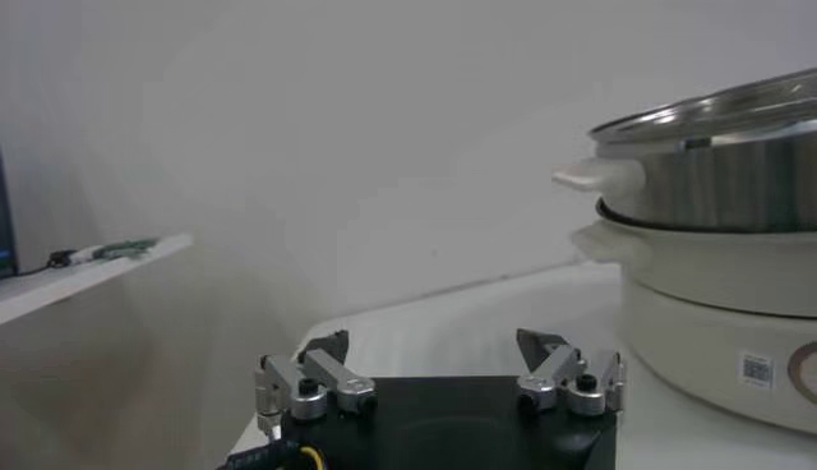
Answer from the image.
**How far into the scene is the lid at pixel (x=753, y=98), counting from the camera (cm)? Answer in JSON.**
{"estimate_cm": 43.6}

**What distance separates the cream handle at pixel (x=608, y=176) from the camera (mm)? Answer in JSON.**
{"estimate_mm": 311}

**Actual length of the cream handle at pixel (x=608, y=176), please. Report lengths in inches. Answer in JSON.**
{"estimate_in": 3.0}

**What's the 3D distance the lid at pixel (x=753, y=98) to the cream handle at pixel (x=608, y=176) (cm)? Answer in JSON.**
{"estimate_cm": 26.7}

